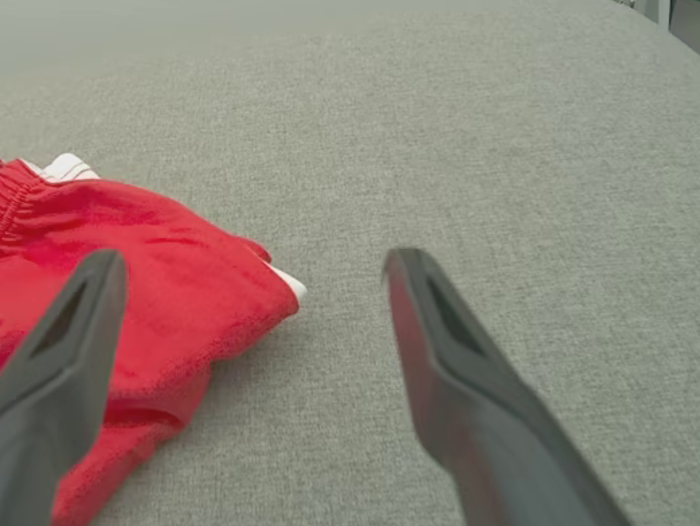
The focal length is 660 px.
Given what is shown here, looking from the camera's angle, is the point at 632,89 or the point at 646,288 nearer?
the point at 646,288

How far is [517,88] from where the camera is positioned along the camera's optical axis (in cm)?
36.0

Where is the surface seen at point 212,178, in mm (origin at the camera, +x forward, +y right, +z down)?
(313, -66, -41)

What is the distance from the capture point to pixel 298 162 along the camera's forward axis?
32.0 cm

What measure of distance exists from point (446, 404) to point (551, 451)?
13 millimetres

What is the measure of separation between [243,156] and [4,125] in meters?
0.167

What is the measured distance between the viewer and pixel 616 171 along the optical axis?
0.301 m

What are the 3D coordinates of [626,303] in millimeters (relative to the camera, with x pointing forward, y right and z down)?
(249, 93, 13)

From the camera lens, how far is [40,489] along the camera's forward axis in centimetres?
7.0

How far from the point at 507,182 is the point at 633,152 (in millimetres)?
59

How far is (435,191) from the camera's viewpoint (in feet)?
0.972

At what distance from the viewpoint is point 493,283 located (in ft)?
0.844

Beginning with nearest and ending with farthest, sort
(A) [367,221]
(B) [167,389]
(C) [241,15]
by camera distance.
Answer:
(B) [167,389] < (A) [367,221] < (C) [241,15]

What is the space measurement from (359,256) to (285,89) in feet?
0.494

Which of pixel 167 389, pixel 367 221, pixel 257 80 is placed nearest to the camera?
pixel 167 389

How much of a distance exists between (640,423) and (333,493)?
93 mm

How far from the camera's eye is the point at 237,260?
0.220 metres

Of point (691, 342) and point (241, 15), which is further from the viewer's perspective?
point (241, 15)

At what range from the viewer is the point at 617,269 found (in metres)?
0.259

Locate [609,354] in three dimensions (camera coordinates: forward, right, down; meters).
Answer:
(0.234, 0.082, 0.029)

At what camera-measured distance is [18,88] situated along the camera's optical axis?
418mm

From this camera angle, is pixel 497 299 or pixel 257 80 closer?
pixel 497 299

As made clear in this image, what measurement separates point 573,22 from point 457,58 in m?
0.089
